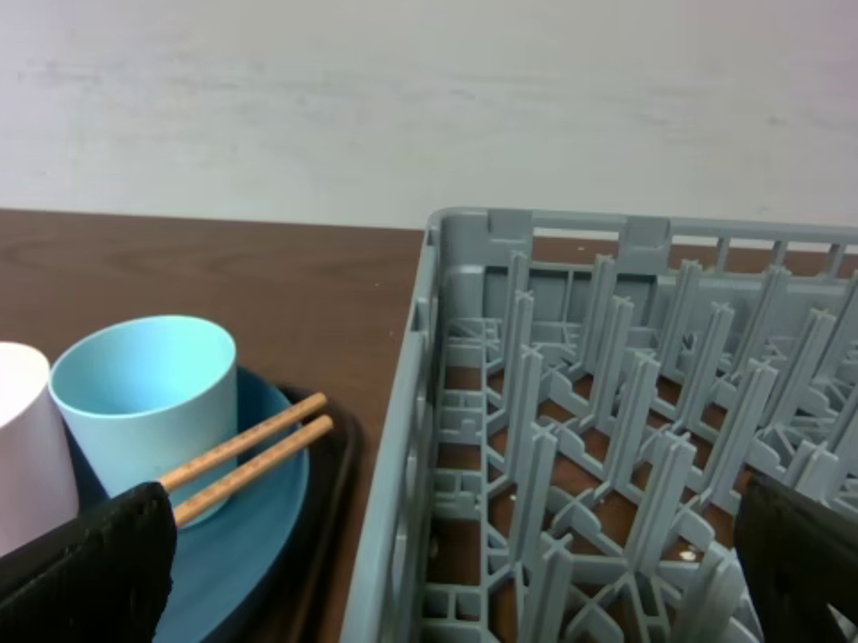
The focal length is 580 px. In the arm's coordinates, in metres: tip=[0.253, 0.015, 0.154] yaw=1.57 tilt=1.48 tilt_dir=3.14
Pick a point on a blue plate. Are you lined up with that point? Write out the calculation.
Blue plate: at (229, 545)
Where the gripper would land, going straight down: below the picture
Offset right in the picture ≈ -0.100 m
Offset up in the picture ≈ 0.119 m
Picture right, in the arm's axes = (cos(yaw), sin(yaw)) = (cos(1.57), sin(1.57)) = (0.001, 1.000)
Picture up, in the arm's axes = (-sin(yaw), cos(yaw)) = (-1.000, 0.001)
Move = offset right * picture right + offset up * picture up = -0.100 * (0.001, 1.000) + 0.119 * (-1.000, 0.001) = (-0.119, -0.100) m
Goal = tip + move = (0.253, 0.015) + (-0.119, -0.100) = (0.134, -0.085) m
Distance to move = sqrt((-0.119)^2 + (-0.100)^2) = 0.155 m
Lined up (within 0.02 m)? 0.155 >= 0.02, so no
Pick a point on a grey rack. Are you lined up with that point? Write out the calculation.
Grey rack: at (837, 368)
Where the gripper would land, going straight down: below the picture
Offset right in the picture ≈ 0.269 m
Offset up in the picture ≈ 0.258 m
Picture right, in the arm's axes = (cos(yaw), sin(yaw)) = (cos(1.57), sin(1.57)) = (0.001, 1.000)
Picture up, in the arm's axes = (-sin(yaw), cos(yaw)) = (-1.000, 0.001)
Move = offset right * picture right + offset up * picture up = 0.269 * (0.001, 1.000) + 0.258 * (-1.000, 0.001) = (-0.258, 0.269) m
Goal = tip + move = (0.253, 0.015) + (-0.258, 0.269) = (-0.005, 0.284) m
Distance to move = sqrt((-0.258)^2 + 0.269^2) = 0.373 m
Lined up (within 0.02 m)? 0.373 >= 0.02, so no
